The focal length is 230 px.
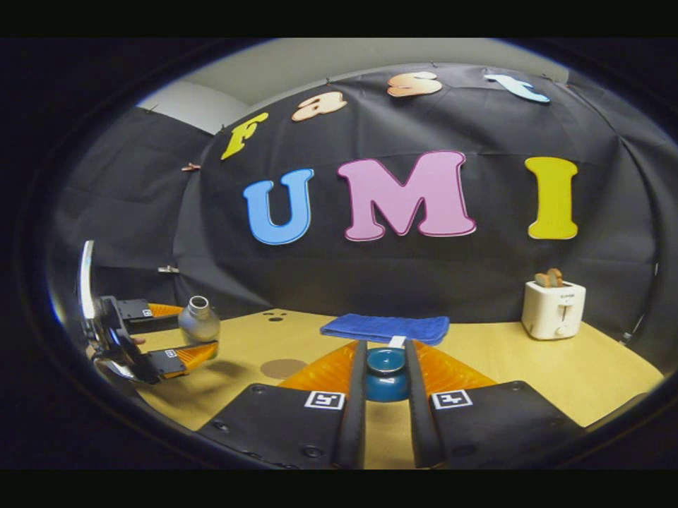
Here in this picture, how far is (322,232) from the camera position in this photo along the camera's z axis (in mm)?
711

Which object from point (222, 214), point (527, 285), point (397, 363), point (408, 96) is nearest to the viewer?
point (397, 363)

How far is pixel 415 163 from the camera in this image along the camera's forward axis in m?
0.54

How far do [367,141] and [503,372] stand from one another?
0.75m

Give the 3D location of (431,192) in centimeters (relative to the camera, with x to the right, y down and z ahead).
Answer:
(23.8, -18.7, 52.9)

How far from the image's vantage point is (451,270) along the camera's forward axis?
1.753 ft

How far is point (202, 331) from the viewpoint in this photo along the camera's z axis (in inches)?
10.39

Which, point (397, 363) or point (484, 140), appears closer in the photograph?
point (397, 363)

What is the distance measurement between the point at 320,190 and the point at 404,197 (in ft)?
0.91

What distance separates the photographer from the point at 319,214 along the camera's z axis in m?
0.71

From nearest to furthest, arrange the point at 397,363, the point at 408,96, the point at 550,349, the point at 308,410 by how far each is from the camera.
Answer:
the point at 308,410 → the point at 397,363 → the point at 550,349 → the point at 408,96

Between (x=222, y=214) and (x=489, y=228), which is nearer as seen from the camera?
(x=489, y=228)

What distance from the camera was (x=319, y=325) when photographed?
695 millimetres

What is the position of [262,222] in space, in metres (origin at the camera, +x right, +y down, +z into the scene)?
(-0.303, -0.137, 0.826)

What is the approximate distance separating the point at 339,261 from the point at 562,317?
2.079ft

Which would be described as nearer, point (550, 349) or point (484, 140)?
point (550, 349)

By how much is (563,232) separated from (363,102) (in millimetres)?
773

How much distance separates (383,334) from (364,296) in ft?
0.56

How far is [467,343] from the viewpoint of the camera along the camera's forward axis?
0.41 metres

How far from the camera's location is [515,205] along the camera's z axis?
41.7 cm

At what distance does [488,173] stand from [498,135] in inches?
5.79

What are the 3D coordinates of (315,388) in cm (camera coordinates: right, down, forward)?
(-1.4, 6.8, 8.3)

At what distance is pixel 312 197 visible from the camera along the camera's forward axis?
715 millimetres
